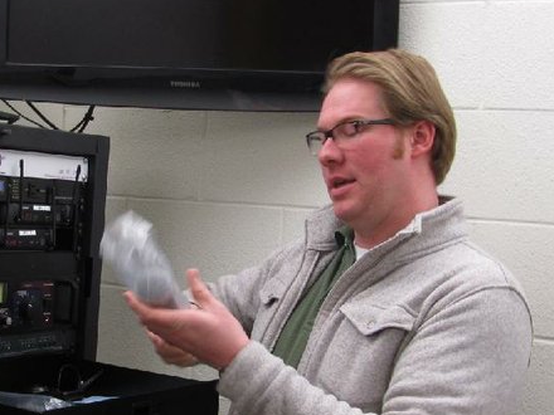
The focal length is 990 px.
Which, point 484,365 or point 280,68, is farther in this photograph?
point 280,68

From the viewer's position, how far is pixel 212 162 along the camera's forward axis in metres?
2.32

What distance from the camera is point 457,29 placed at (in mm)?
2009

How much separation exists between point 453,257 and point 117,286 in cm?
115

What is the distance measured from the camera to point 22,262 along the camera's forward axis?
189cm

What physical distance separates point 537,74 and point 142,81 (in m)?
0.81

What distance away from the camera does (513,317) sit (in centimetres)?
143

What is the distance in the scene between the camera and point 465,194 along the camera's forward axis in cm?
200

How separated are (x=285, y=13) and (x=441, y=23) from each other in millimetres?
319

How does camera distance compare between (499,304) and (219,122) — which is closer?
(499,304)

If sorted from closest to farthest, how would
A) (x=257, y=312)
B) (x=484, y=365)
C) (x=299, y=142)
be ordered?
(x=484, y=365), (x=257, y=312), (x=299, y=142)

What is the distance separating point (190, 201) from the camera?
7.70ft

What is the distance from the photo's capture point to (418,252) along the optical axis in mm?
1541

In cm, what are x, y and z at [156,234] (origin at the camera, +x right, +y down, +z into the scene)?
(-29, 7, 240)

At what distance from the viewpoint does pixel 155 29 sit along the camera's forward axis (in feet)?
6.98

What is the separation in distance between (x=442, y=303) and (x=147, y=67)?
972 mm

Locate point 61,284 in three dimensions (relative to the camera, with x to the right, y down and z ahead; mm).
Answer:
(-434, 156, 1978)

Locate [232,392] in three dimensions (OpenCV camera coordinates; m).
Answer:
(-0.06, 0.25, 1.35)

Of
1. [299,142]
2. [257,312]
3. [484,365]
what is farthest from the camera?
[299,142]

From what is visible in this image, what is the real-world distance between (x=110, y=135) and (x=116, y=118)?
44 millimetres

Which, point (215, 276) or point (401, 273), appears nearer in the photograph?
point (401, 273)

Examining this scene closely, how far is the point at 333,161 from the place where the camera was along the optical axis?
1597 mm

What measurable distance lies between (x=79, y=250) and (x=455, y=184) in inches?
30.4
